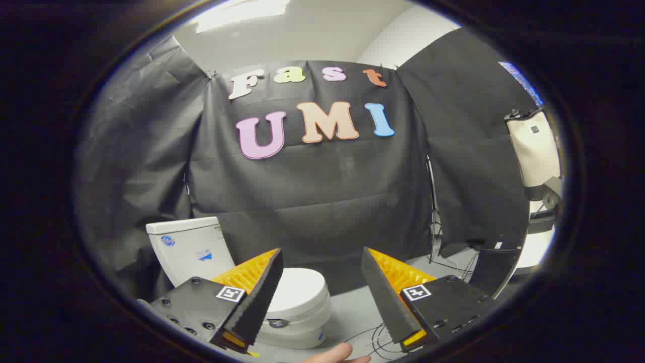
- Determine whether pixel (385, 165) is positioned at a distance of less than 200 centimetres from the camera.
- Yes.
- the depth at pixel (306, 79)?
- Approximately 92.5 centimetres.
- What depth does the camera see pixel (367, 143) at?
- Approximately 91.5 centimetres.
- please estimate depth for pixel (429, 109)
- Approximately 93.6 centimetres.
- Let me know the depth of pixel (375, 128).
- Approximately 93.2 centimetres.
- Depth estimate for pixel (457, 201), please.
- Approximately 88.8 centimetres.
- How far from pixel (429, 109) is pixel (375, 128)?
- Approximately 54.2 centimetres.
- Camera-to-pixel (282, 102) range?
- Approximately 87.9 centimetres.
